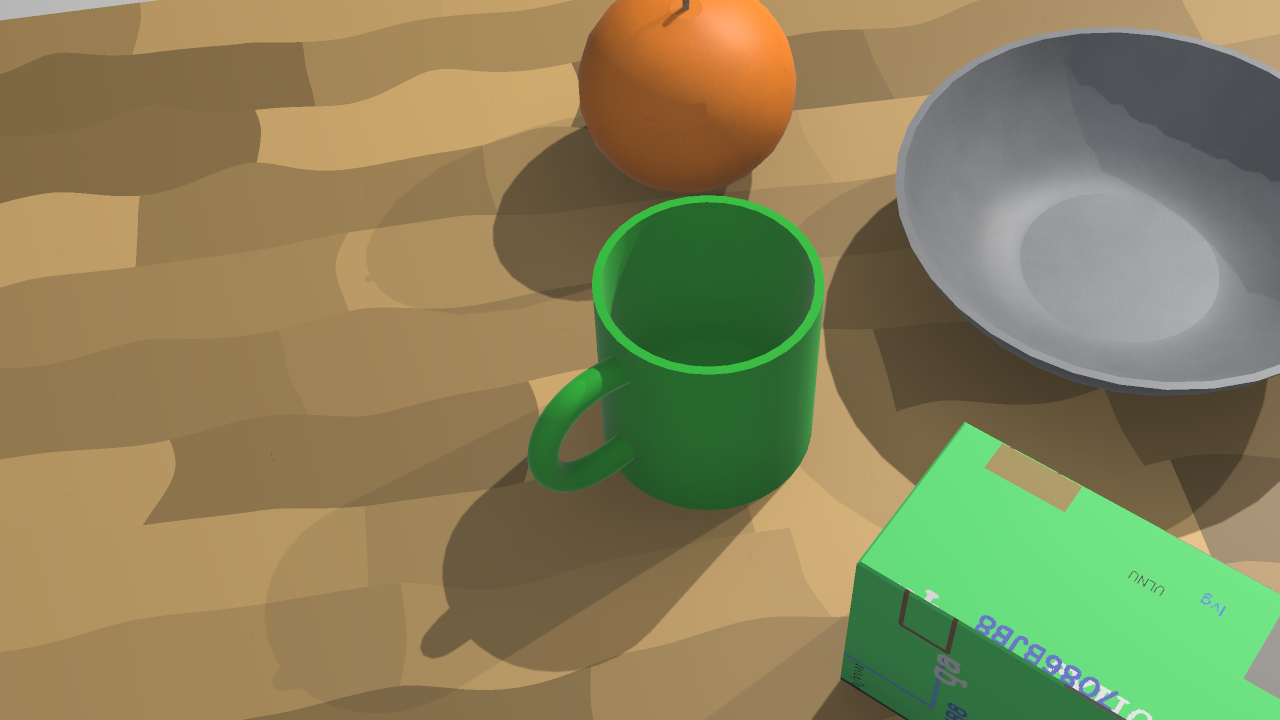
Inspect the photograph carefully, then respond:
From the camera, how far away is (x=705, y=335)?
61.6cm

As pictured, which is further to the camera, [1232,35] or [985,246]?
[1232,35]

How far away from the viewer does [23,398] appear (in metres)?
0.615

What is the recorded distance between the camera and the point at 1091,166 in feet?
2.165

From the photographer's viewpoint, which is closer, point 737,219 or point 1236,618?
point 1236,618

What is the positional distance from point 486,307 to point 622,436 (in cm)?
9.4

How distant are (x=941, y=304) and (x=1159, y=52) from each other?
0.131 metres

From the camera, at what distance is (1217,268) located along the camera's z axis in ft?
2.068

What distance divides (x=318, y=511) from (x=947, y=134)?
26.6cm

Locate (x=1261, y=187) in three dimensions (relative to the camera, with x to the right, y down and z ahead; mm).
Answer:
(230, -64, 639)

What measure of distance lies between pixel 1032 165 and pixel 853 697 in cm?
23.1

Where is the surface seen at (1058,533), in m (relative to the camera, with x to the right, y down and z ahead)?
(0.118, 0.049, 0.486)

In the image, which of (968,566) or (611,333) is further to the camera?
(611,333)

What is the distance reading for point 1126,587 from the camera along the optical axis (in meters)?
0.475

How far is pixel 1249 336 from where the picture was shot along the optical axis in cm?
60.4

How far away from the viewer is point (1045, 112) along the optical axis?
0.658 meters

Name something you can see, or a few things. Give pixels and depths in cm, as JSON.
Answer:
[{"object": "bowl", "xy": [1106, 207], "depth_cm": 65.0}]

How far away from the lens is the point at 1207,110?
0.651m
